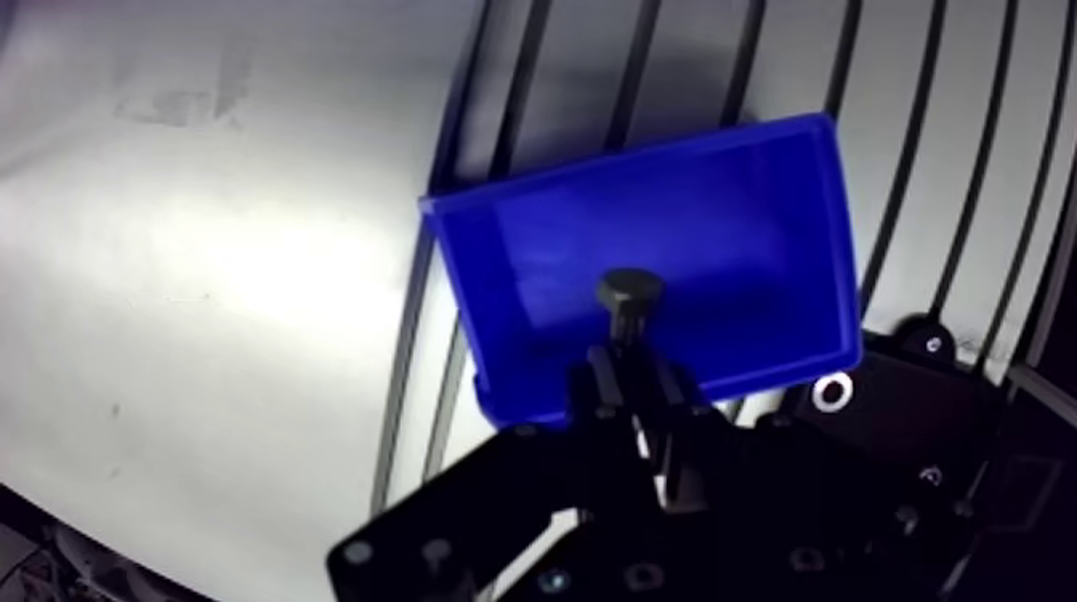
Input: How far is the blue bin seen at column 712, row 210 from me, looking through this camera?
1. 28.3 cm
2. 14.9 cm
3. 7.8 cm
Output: 1
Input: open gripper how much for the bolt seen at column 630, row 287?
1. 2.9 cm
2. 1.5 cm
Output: 2
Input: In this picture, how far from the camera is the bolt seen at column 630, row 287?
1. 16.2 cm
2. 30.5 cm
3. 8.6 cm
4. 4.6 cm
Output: 1
